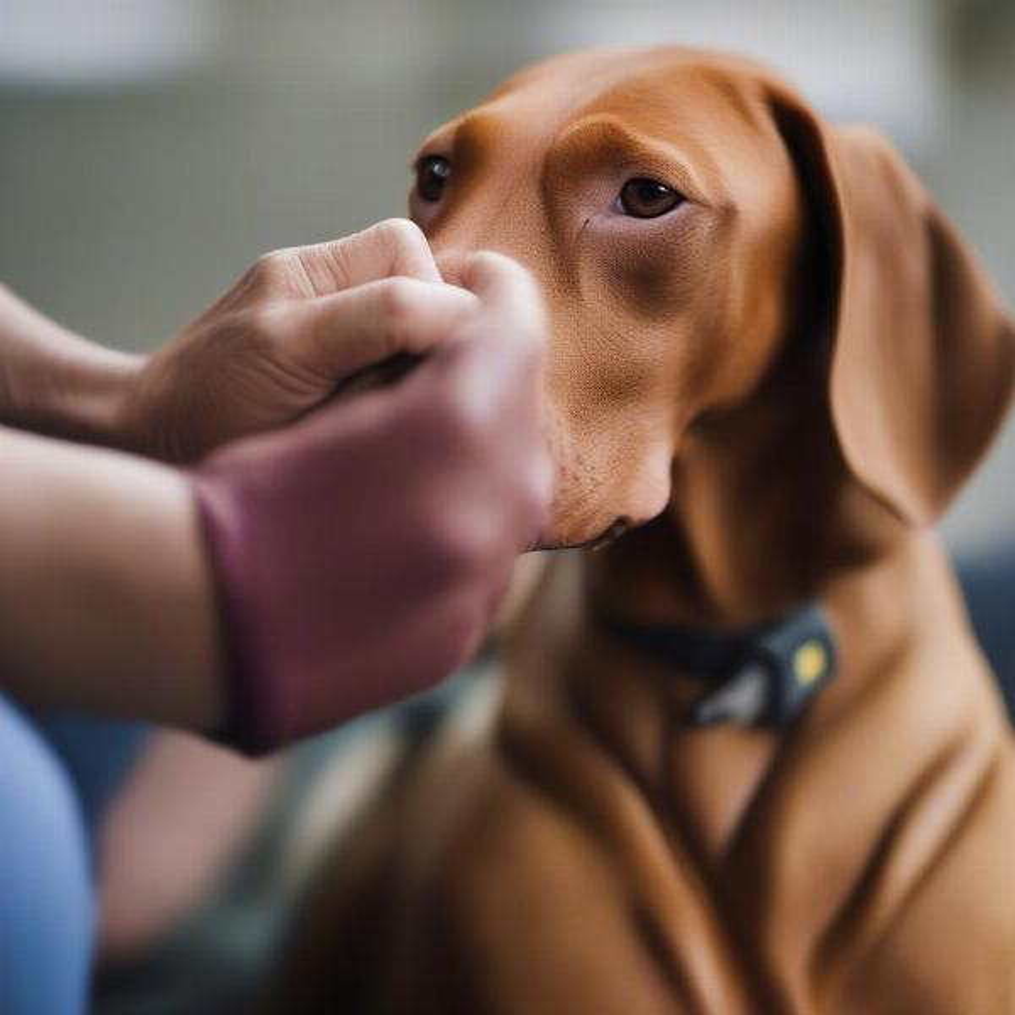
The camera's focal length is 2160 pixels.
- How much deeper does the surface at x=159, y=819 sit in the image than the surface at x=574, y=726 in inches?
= 4.5
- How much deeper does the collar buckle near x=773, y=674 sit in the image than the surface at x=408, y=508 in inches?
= 8.5
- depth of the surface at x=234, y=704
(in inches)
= 17.0
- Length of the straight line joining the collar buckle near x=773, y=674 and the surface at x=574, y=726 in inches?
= 2.6
